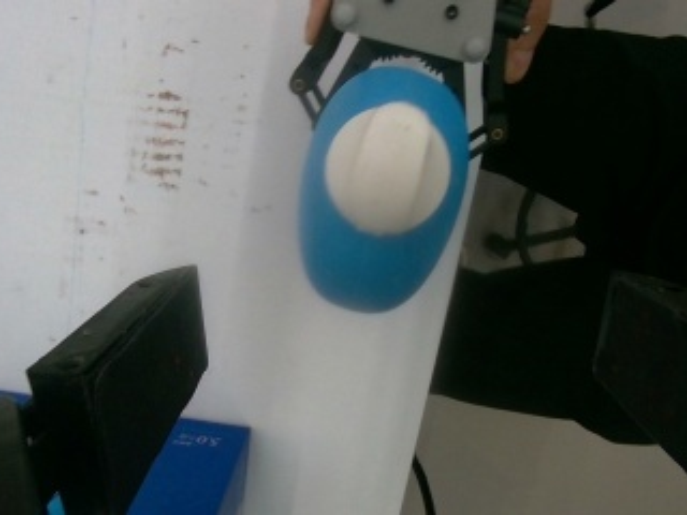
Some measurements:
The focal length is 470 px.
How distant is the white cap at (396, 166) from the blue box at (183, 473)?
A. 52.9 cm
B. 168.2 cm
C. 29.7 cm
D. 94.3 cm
C

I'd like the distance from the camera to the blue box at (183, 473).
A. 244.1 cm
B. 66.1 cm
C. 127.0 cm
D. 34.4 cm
D

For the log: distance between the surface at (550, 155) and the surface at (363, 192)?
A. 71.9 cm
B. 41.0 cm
B

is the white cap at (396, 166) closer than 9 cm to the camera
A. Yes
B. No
B

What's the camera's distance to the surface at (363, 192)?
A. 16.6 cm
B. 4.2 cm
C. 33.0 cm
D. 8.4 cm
A

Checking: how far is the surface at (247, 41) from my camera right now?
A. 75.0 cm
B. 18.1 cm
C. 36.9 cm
C

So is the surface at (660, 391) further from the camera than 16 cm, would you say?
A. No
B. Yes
A

